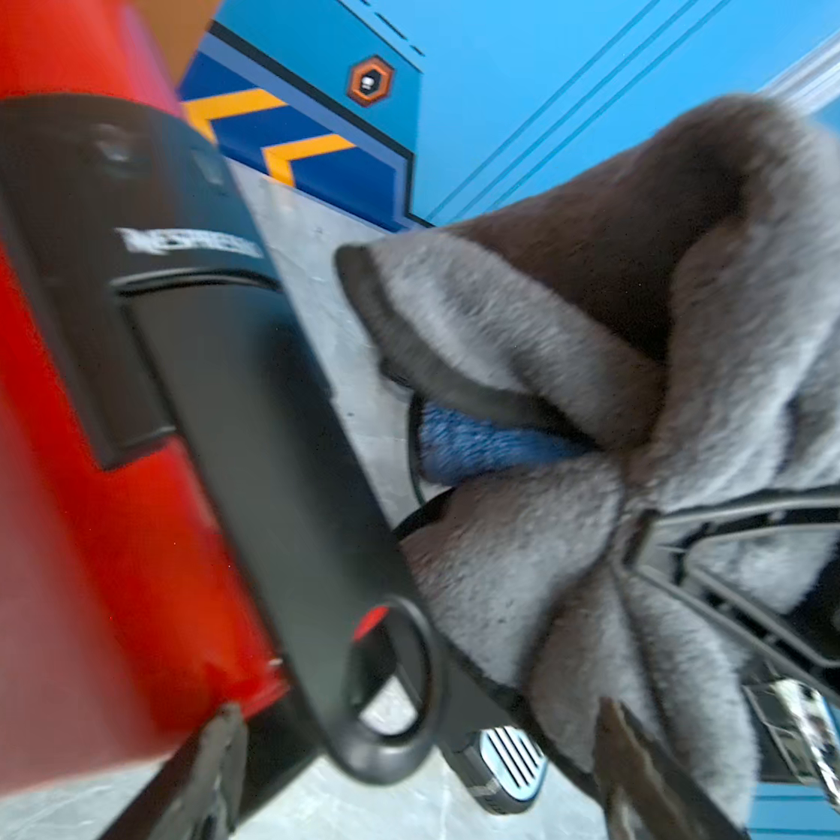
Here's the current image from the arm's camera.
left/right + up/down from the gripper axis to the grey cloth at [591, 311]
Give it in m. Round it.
right: 0.04 meters, up: 0.06 meters
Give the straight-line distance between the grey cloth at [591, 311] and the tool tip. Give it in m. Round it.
0.10 meters
